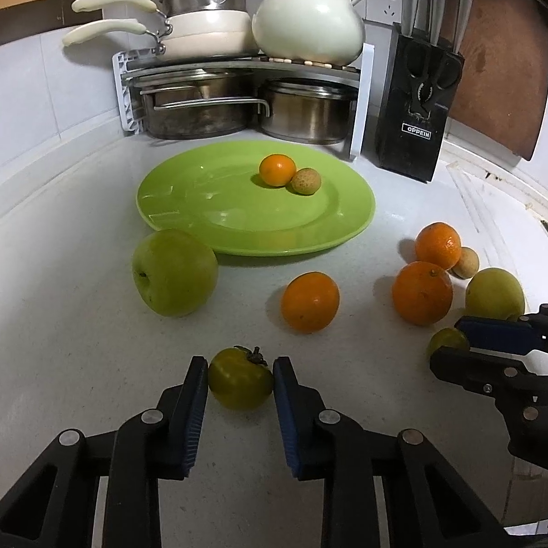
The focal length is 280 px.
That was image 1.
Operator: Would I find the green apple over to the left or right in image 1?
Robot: left
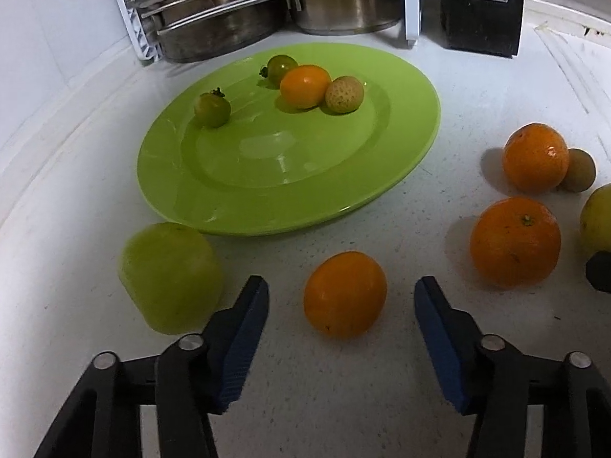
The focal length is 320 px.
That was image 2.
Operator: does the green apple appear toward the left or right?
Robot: left
